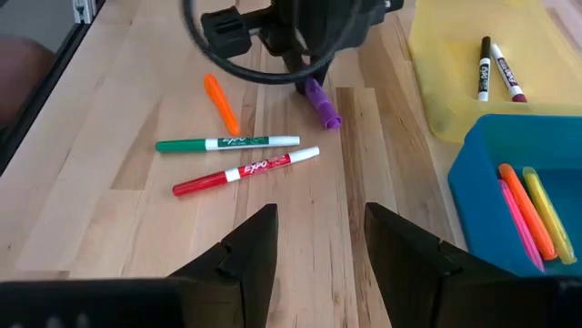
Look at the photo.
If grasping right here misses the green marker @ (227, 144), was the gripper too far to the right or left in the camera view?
right
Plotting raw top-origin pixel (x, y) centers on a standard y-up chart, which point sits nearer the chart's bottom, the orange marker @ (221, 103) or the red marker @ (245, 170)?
the orange marker
